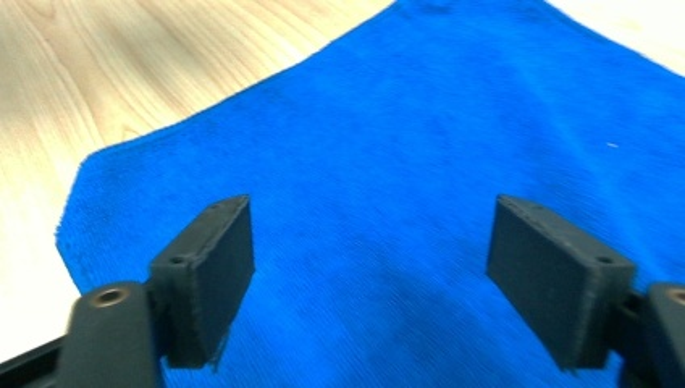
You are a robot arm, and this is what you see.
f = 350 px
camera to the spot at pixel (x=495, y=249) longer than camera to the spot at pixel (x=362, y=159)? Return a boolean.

False

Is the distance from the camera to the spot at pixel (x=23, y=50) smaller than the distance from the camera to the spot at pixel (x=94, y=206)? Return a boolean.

False

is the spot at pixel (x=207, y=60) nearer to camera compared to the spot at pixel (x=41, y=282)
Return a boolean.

False

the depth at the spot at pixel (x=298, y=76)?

20.7cm

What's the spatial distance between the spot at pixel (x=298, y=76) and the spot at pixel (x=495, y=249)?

15.5cm

